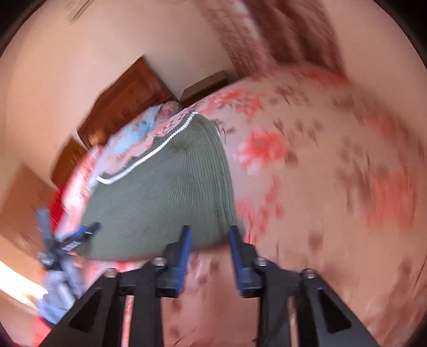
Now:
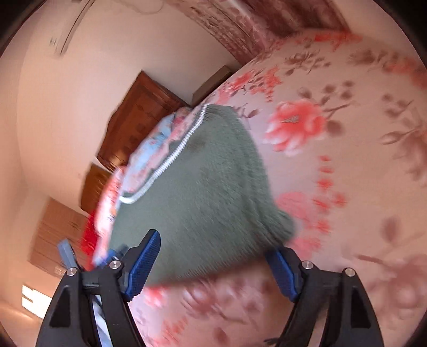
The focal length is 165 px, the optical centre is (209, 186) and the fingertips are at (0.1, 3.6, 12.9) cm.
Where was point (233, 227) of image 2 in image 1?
[204, 222]
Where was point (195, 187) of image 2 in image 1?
[173, 183]
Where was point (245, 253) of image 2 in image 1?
[209, 241]
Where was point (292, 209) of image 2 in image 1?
[244, 213]
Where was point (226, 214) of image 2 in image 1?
[198, 212]
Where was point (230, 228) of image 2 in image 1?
[201, 223]
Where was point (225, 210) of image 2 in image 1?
[198, 208]
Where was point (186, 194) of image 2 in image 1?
[163, 187]
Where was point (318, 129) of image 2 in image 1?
[278, 157]
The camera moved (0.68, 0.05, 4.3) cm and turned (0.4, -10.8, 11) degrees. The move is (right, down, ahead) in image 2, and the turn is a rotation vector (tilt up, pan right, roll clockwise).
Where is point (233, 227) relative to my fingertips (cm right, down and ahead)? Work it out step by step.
Same point in image 1: (204, 222)
Lens distortion: small
Corrected for the turn = (204, 222) rotated by (-0.4, 10.8, -11) degrees = (242, 221)
Disparity in x = 242 - 233 = 9 px, too small to triangulate
Depth ≈ 13.7 cm
Right of the camera = (x - centre x) * depth / focal length = (233 - 209) * 13.7 / 165 = 2.0 cm
Down from the camera = (y - centre y) * depth / focal length = (227 - 186) * 13.7 / 165 = 3.4 cm
From the fingertips = (right, down, depth) - fingertips = (2.0, 3.4, 13.7) - (0.1, 3.6, 12.9) = (1.9, -0.2, 0.8) cm
Between the fingers? maybe
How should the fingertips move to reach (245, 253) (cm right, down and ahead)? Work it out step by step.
Same point in image 1: (209, 241)
Lens distortion: too large to triangulate
Depth ≈ 12.1 cm
Right of the camera ≈ 2.8 cm
Down from the camera ≈ 5.3 cm
From the fingertips = (right, down, depth) - fingertips = (2.8, 5.3, 12.1) - (0.1, 3.6, 12.9) = (2.7, 1.7, -0.8) cm
Between the fingers? maybe
